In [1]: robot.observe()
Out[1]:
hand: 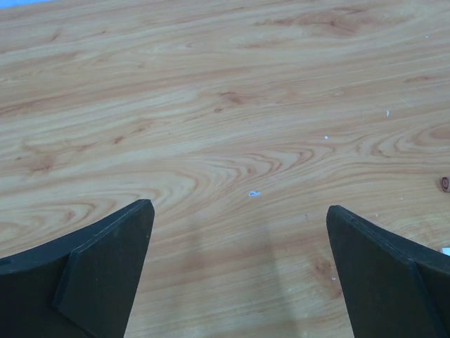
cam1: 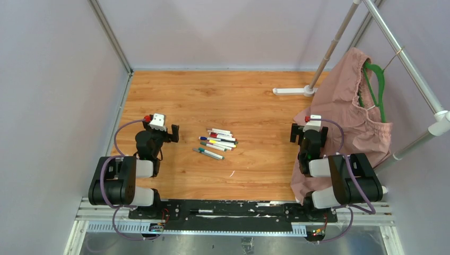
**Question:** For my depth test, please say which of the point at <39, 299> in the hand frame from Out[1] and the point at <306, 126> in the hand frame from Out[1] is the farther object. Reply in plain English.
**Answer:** Of the point at <39, 299> in the hand frame from Out[1] and the point at <306, 126> in the hand frame from Out[1], the one farther from the camera is the point at <306, 126> in the hand frame from Out[1].

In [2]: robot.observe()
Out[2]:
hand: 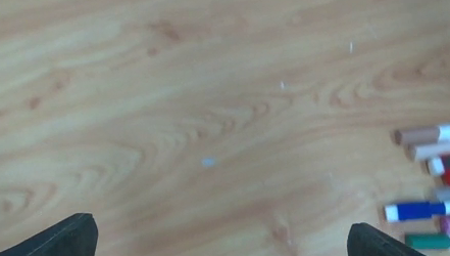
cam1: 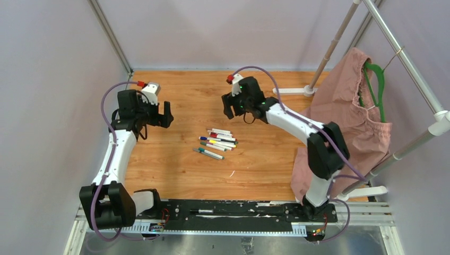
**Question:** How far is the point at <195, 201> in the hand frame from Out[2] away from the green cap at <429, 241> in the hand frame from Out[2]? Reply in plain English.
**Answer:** The distance separating the point at <195, 201> in the hand frame from Out[2] and the green cap at <429, 241> in the hand frame from Out[2] is roughly 174 mm.

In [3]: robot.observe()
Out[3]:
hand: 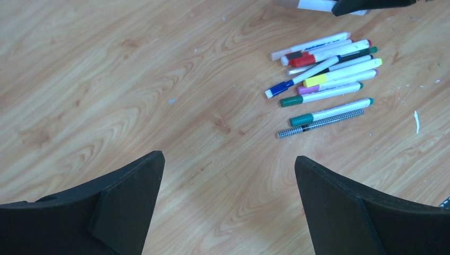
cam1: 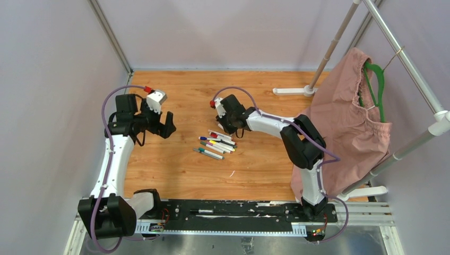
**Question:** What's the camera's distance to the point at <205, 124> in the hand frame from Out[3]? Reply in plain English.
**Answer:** By my estimate, the point at <205, 124> in the hand frame from Out[3] is 329 mm from the camera.

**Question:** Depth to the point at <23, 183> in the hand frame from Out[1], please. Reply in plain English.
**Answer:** The range from the camera to the point at <23, 183> in the hand frame from Out[1] is 269 mm.

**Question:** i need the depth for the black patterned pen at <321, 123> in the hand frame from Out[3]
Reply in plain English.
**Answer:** The camera sees the black patterned pen at <321, 123> in the hand frame from Out[3] at a depth of 323 mm.

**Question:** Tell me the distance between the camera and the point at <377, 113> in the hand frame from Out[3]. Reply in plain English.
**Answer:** The point at <377, 113> in the hand frame from Out[3] lies at roughly 335 mm from the camera.

